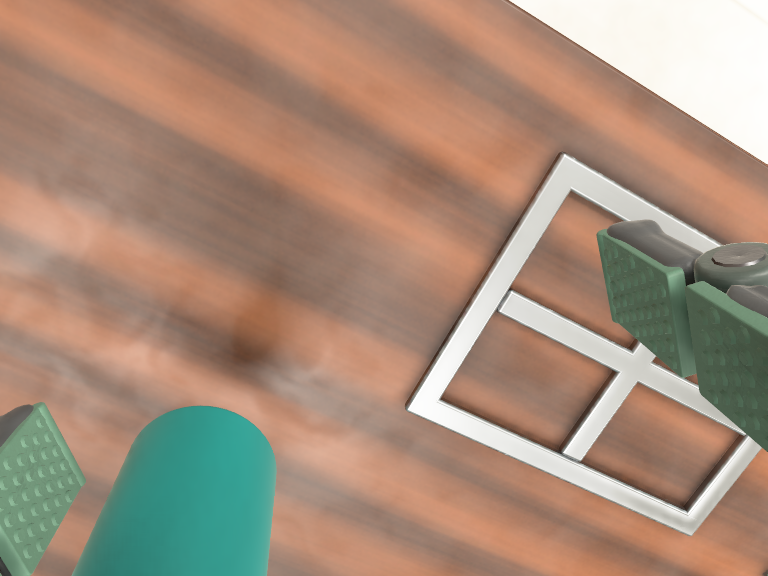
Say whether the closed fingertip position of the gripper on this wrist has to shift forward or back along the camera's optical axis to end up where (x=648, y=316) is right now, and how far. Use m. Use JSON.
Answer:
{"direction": "back", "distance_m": 0.023}

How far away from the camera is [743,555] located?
38.6cm

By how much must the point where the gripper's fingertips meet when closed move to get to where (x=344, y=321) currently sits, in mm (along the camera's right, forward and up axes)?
(-6, 146, 2)

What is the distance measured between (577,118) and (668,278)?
0.178 m

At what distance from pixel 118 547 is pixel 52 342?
151 mm

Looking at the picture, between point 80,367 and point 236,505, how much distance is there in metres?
0.140

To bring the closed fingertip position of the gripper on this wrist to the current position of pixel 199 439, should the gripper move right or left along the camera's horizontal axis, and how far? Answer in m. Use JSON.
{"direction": "left", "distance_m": 0.050}

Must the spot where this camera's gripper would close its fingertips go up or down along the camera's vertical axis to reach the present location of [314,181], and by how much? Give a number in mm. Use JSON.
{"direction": "up", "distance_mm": 63}

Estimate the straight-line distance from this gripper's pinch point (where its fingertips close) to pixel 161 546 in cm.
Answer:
7.1

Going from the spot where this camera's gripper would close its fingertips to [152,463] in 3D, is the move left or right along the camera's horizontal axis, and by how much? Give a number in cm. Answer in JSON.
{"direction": "left", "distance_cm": 6.2}

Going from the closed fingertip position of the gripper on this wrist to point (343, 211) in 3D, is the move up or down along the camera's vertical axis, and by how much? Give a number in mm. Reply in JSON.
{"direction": "up", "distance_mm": 51}

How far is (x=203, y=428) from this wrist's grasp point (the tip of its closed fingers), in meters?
0.091

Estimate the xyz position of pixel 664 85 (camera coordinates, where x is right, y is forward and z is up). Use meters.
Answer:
(0.423, 1.032, 0.306)

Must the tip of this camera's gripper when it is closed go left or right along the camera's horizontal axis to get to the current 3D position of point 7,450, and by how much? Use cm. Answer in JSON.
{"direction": "left", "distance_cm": 6.8}

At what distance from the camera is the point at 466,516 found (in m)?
0.359

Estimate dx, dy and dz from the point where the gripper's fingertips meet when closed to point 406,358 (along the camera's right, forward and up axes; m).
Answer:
(0.023, 0.156, -0.016)

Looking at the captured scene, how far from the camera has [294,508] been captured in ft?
1.140

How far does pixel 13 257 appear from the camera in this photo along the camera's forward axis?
292 mm

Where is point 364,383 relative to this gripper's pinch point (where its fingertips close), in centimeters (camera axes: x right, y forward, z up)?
(0.3, 15.8, -2.8)

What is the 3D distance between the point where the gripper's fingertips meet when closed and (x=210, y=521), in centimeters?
6.8
